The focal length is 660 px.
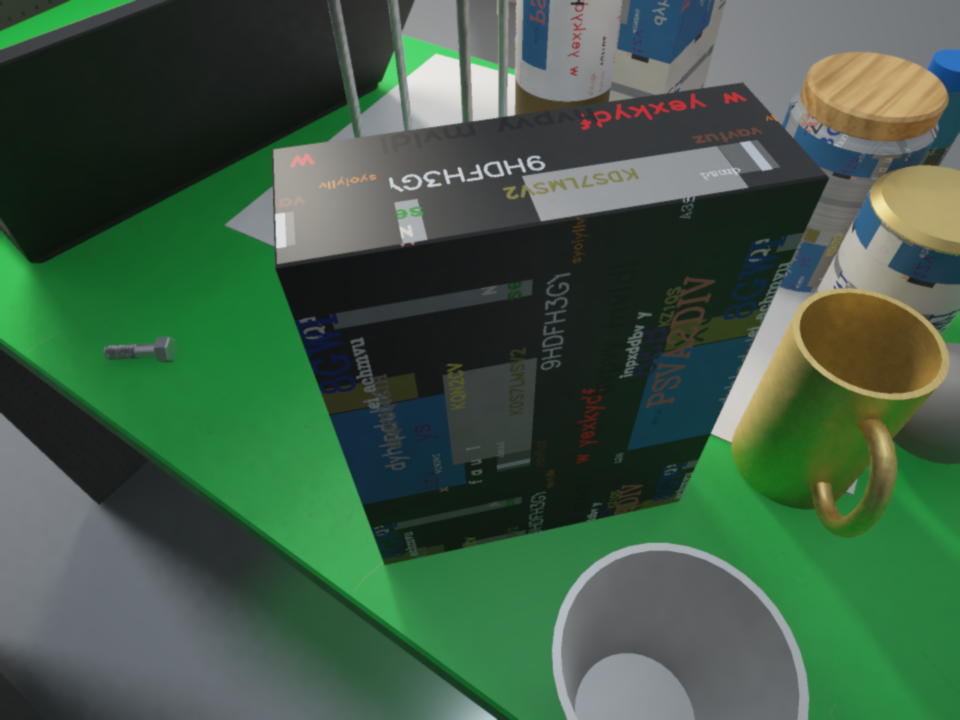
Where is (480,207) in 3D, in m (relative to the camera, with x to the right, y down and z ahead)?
(0.000, -0.045, 0.195)

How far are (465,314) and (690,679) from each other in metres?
0.208

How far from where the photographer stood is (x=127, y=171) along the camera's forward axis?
0.480 m

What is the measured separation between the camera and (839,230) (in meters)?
0.414

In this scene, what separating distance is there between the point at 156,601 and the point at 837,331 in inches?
43.50

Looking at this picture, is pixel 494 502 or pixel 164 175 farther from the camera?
pixel 164 175

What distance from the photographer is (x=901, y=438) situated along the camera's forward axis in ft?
1.184

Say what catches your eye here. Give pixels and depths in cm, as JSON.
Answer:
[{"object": "mug", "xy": [832, 417], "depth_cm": 30.1}, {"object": "laptop", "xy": [164, 103], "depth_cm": 43.8}]

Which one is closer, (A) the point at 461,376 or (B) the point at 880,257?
(A) the point at 461,376

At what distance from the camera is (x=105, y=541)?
114.5 centimetres

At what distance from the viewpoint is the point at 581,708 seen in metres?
0.303

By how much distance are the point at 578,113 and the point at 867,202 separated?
23.1 cm

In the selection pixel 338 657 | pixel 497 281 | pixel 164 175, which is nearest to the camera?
pixel 497 281

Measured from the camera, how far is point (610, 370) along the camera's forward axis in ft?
0.836

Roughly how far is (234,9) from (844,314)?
15.40 inches

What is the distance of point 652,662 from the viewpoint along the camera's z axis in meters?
0.314

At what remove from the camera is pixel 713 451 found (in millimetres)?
390

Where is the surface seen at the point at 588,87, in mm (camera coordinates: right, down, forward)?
(90, -227, 548)
